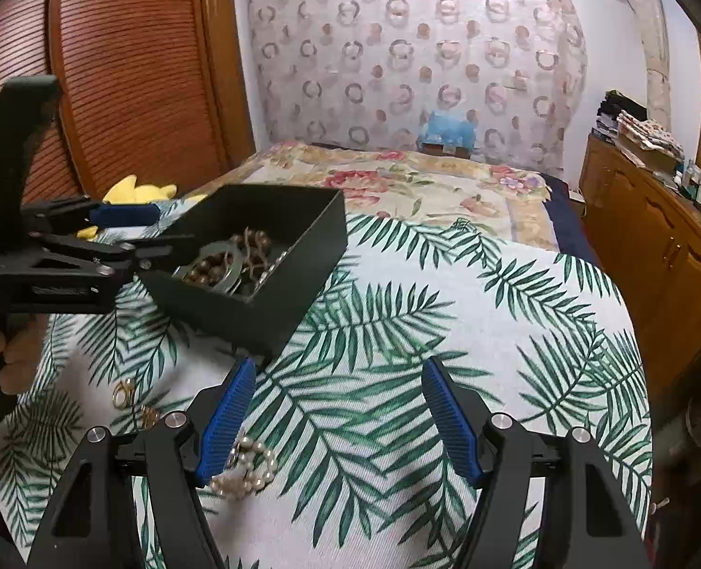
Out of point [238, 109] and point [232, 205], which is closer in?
Point [232, 205].
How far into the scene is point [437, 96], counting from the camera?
158.0 cm.
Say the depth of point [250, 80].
182.6 cm.
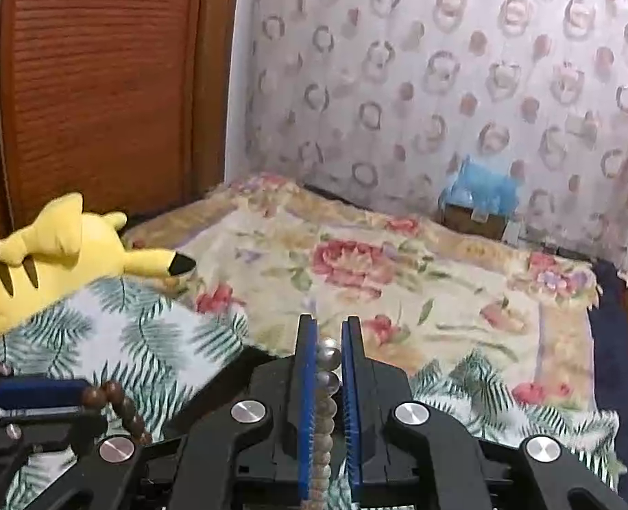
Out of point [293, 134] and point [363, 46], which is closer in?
Point [363, 46].
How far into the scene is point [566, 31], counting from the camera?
149.4 cm.
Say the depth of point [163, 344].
46.4 cm.
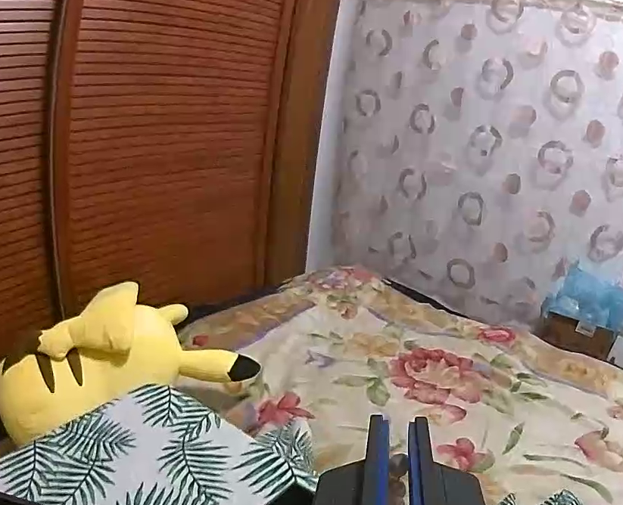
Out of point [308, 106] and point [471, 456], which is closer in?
Point [471, 456].
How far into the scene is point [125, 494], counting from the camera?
39.6 cm.
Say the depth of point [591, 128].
167.0 cm.
